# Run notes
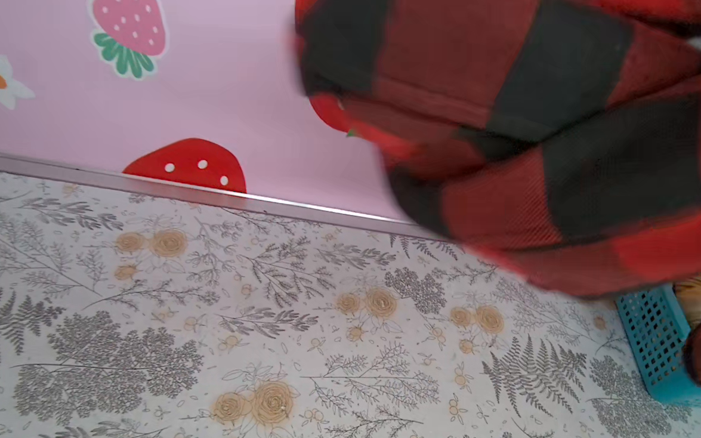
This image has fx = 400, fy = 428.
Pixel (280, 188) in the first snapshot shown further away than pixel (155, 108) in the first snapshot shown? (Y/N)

Y

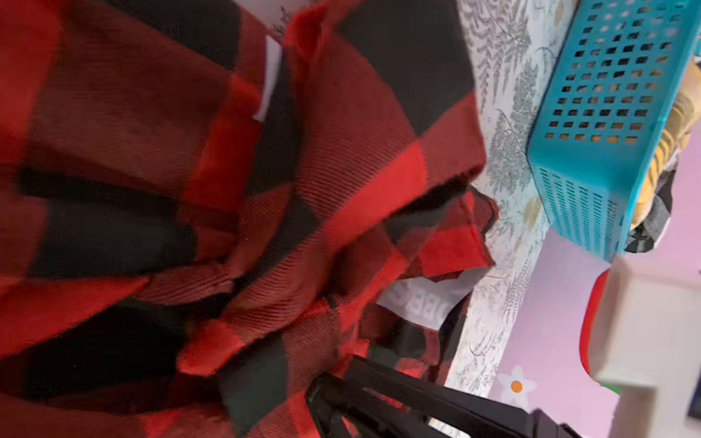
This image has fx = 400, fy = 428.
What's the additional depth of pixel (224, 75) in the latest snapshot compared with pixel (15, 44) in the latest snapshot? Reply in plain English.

It's 3.1 cm farther away.

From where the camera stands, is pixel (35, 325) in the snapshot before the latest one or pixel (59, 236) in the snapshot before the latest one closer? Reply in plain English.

The closer one is pixel (35, 325) in the snapshot before the latest one.

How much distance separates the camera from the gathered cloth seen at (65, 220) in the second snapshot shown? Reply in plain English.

Somewhere near 8.7 cm.

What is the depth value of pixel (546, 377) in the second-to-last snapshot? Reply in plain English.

I'd estimate 45.4 cm.

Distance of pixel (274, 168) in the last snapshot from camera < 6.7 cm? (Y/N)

N

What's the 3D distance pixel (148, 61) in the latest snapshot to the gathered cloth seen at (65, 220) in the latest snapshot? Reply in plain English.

Approximately 3.8 cm.

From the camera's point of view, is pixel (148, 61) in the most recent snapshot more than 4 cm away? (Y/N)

Y

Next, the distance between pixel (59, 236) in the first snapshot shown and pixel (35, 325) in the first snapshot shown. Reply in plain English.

~10.4 cm

